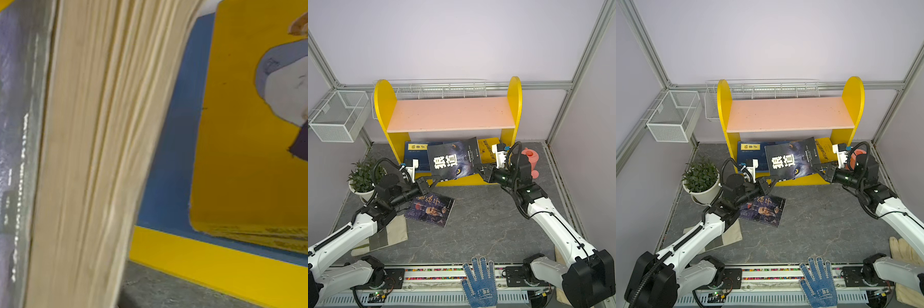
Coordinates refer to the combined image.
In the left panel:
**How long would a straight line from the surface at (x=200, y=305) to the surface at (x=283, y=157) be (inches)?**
9.0 in

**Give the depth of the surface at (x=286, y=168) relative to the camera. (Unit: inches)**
8.5 in

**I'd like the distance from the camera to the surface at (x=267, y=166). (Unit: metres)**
0.221 m

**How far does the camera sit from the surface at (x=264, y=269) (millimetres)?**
382 mm

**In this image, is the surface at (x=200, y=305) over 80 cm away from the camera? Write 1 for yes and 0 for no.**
0

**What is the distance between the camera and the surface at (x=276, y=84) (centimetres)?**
23.8 cm

